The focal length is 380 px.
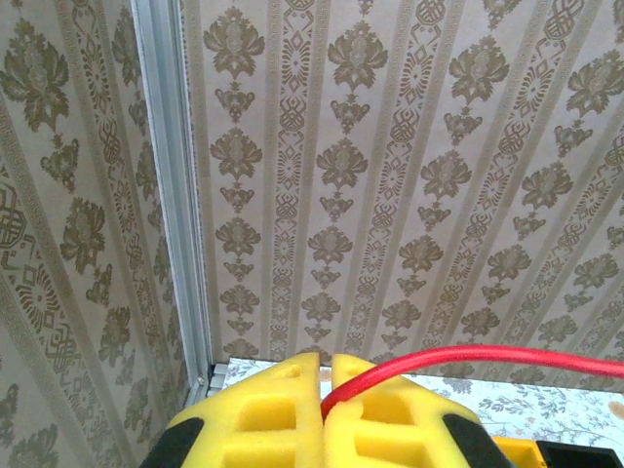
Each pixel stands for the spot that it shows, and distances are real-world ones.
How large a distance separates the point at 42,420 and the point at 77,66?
0.958ft

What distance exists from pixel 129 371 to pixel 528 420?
0.687 meters

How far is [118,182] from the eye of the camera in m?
0.391

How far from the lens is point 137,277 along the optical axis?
46.1 centimetres

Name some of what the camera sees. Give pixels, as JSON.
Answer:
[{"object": "red cable", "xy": [467, 357]}]

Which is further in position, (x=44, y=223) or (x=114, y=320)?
(x=114, y=320)

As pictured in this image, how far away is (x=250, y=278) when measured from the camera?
63.2 cm

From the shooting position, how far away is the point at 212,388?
0.702 metres

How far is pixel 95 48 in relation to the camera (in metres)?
0.328

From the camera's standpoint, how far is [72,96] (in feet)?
1.002

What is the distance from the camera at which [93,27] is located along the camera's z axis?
1.057 feet

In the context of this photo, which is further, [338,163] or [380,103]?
[338,163]

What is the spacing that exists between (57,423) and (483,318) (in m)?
0.619

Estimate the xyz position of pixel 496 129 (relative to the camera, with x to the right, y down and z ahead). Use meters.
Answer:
(0.228, -0.133, 0.475)

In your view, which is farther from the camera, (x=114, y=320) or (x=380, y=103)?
(x=380, y=103)

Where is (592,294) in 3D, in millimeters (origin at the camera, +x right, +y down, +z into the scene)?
(460, 100, 624)

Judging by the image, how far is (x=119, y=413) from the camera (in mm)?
445

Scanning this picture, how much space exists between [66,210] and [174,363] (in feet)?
1.288
